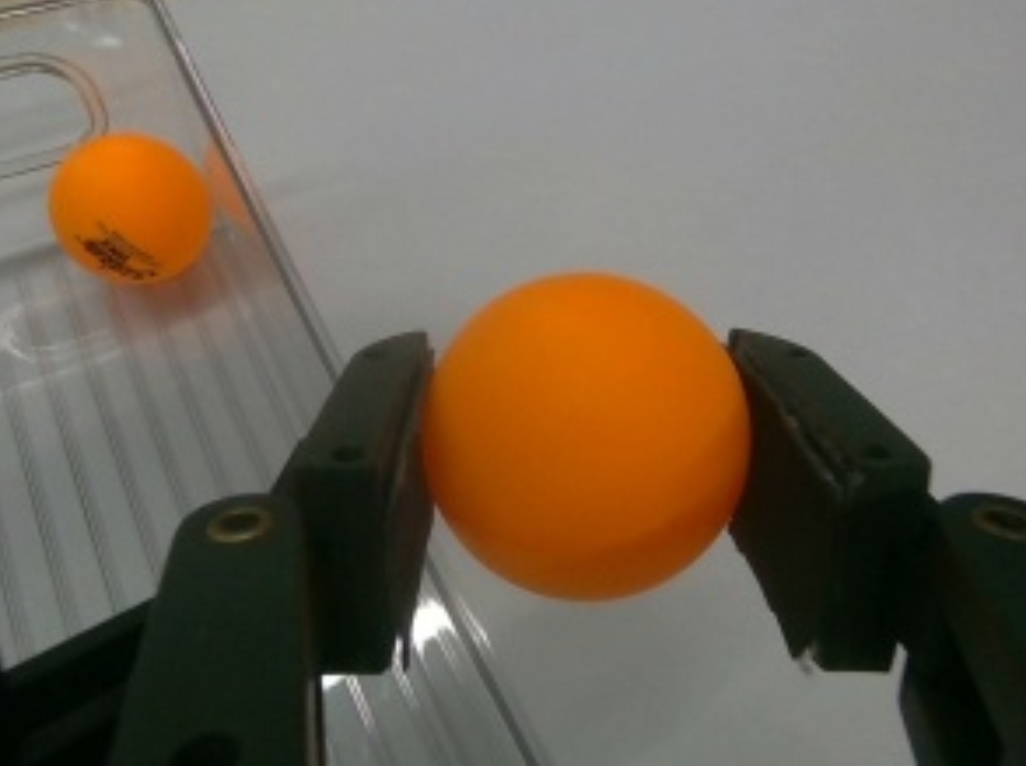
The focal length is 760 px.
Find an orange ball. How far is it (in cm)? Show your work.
Location: (131, 197)
Endpoints: (131, 134), (131, 281)
Apparent size = 281 − 134 = 147 px
Actual size ≈ 3.8 cm
Depth = focal length × actual size ÷ apparent size = 760 × 3.8 ÷ 147 = 19.6 cm
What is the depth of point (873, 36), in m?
0.32
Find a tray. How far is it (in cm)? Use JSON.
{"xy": [15, 407], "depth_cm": 19.6}
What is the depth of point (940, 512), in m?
0.07
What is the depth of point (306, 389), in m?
0.21
